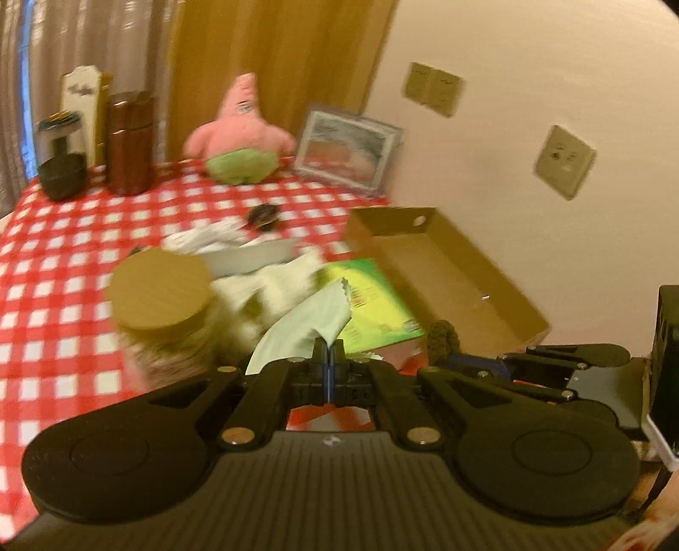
What's the distance from my viewpoint to the surface at column 575, row 130? No need to be exact.
Answer:
0.33 meters
The surface at column 444, row 325 further away than the surface at column 253, row 149?
Answer:
no
How far back from the lens is the surface at column 509, row 327? No need to be exact.
Answer:
0.49 meters
Between the surface at column 458, row 361 and the surface at column 430, row 271, which is further from where the shot was taken?
Answer:
the surface at column 430, row 271
What is the distance between the camera and the surface at column 425, row 218? No need to be exact.
Answer:
0.63 meters
What's the spatial distance between the surface at column 253, row 149 and the surface at column 575, row 130? No need to be exact.
Answer:
0.58 meters
